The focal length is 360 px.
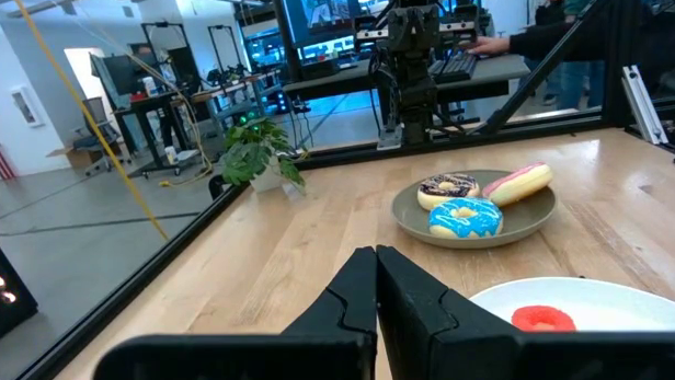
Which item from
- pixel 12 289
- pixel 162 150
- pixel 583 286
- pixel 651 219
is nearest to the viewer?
pixel 583 286

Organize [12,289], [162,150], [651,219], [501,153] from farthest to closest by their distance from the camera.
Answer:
[162,150]
[12,289]
[501,153]
[651,219]

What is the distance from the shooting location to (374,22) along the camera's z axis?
556 millimetres

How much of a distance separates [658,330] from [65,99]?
6.312 meters

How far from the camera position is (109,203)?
3.687 m

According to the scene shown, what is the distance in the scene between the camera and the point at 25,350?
178.1 cm

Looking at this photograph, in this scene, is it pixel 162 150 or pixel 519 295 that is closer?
pixel 519 295

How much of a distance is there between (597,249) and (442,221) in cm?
15.7

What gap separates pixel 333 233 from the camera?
512mm

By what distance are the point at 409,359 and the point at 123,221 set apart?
369.9cm

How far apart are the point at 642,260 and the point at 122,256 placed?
2927 millimetres

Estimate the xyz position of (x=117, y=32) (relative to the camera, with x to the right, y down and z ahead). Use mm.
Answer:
(-2864, -2057, 4600)

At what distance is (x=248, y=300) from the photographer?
407 mm

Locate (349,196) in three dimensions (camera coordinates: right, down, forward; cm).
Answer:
(2.0, 1.2, 62.5)

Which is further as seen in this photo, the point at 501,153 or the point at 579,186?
the point at 501,153

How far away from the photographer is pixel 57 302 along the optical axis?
2.151 metres

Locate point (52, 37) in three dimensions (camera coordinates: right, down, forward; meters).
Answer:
(-3.558, -1.899, 4.399)

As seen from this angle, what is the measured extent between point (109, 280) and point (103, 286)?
60 mm

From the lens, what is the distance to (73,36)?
14.659 feet

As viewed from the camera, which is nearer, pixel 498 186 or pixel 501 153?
pixel 498 186

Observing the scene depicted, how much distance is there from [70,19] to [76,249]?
3304 millimetres

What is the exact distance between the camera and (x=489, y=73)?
1.117 m

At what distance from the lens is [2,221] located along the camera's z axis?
3.869 metres
